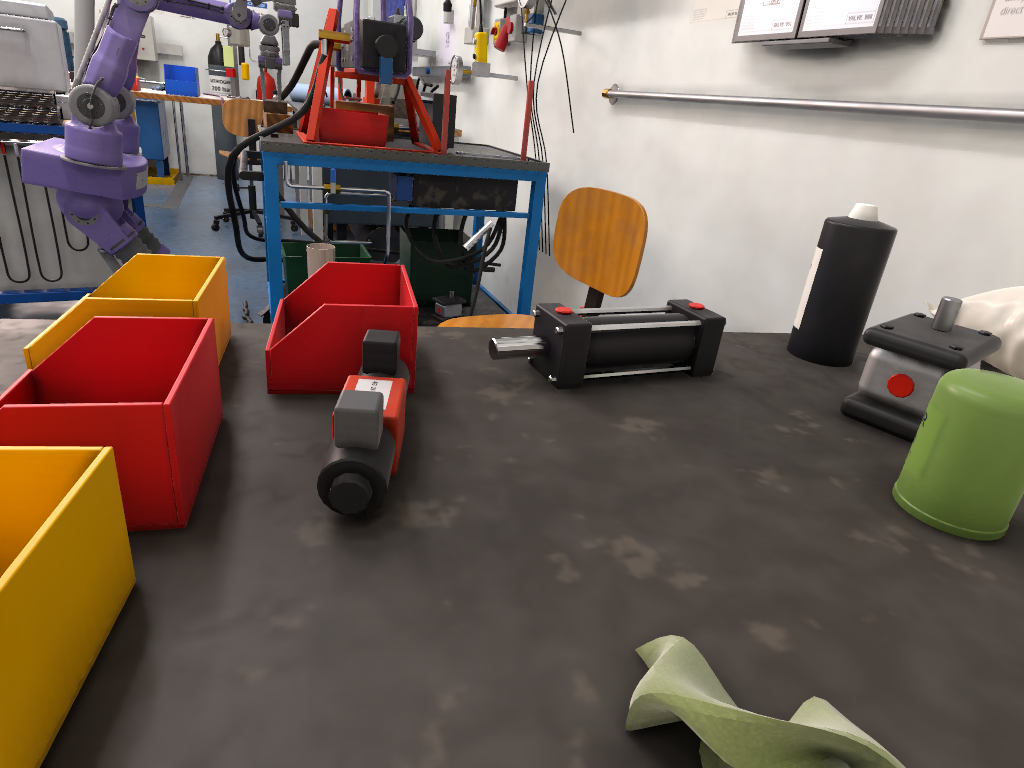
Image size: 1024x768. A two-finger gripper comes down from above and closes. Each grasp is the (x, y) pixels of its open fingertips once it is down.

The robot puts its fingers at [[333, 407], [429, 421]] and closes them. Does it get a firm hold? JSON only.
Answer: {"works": false, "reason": "off_balance"}

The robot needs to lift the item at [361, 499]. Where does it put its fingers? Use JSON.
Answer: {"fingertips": [[320, 424], [420, 428]]}

